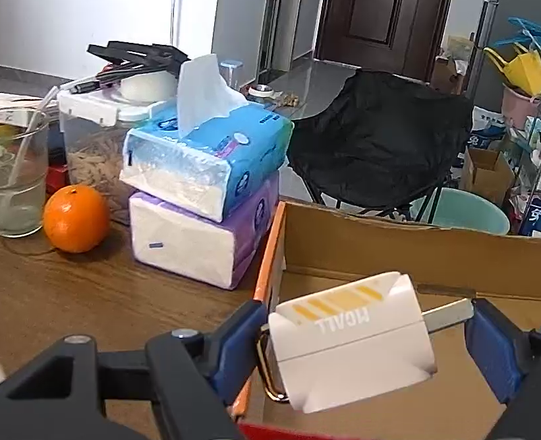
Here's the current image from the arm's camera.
Point to a cardboard box. If something is missing from the image, reply None.
x=437, y=253
Is point x=507, y=24 in excess of 5 m from the lens?
no
camera to point x=26, y=8 distance pls
Answer in a sentence.
The depth is 2.908 m.
